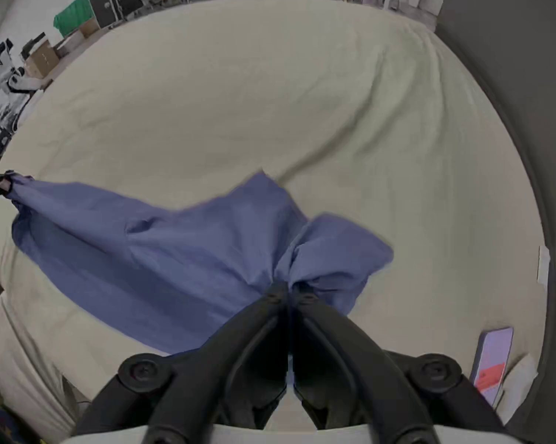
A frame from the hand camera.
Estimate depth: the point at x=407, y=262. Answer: 19.9 centimetres
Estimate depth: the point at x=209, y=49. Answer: 36.3 centimetres
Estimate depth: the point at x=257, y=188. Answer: 22.5 centimetres
